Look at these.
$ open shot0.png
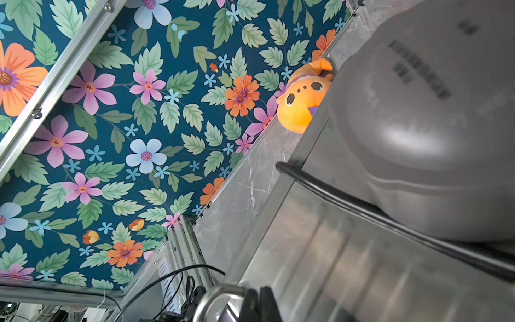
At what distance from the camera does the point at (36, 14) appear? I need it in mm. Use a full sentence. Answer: Seen from the camera, the point at (36, 14) lies at a depth of 370mm.
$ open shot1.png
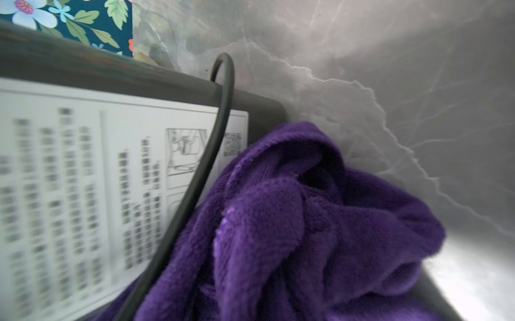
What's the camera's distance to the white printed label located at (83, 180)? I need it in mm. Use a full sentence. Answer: Judging by eye, the white printed label located at (83, 180) is 64mm from the camera.
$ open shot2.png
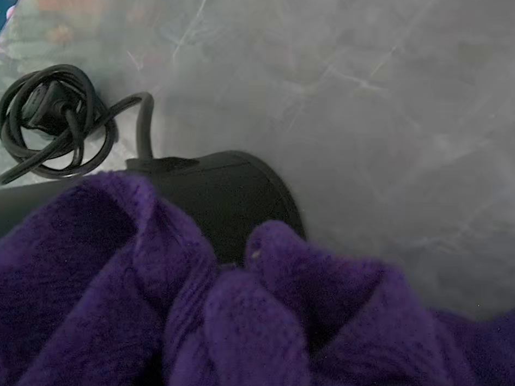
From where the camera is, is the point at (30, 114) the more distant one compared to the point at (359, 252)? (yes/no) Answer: yes
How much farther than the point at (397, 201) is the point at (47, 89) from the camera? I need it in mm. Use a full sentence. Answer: The point at (47, 89) is more remote from the camera than the point at (397, 201) by 99mm.
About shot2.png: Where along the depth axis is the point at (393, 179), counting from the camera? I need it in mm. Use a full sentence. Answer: Judging by eye, the point at (393, 179) is 155mm from the camera.
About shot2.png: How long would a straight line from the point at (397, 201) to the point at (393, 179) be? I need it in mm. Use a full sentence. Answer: The point at (397, 201) and the point at (393, 179) are 8mm apart.
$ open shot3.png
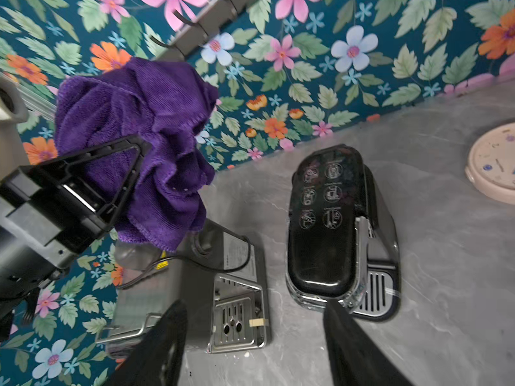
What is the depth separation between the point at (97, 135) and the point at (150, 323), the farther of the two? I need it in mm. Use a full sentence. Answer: How much farther the point at (150, 323) is than the point at (97, 135) from the camera: 140mm.
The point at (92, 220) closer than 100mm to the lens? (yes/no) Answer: no
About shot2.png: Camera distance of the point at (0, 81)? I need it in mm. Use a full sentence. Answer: The z-distance from the camera to the point at (0, 81) is 411mm.
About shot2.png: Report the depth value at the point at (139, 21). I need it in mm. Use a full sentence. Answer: Seen from the camera, the point at (139, 21) lies at a depth of 242mm.
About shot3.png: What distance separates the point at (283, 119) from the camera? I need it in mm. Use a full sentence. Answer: The camera is separated from the point at (283, 119) by 629mm.
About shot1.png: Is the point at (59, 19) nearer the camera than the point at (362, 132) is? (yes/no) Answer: no
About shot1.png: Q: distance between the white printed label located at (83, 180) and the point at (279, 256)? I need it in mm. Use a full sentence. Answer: The white printed label located at (83, 180) and the point at (279, 256) sit about 73mm from each other.
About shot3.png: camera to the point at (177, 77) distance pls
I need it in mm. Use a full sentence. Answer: The distance from the camera to the point at (177, 77) is 172mm.
